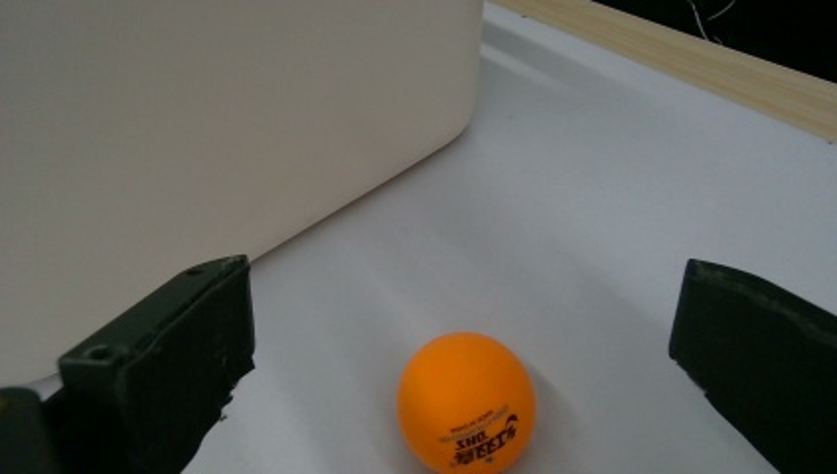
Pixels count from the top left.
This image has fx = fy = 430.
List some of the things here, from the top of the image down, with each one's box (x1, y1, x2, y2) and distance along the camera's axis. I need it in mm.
1. white box: [0, 0, 482, 383]; 123 mm
2. orange ping pong ball: [397, 332, 537, 474]; 109 mm

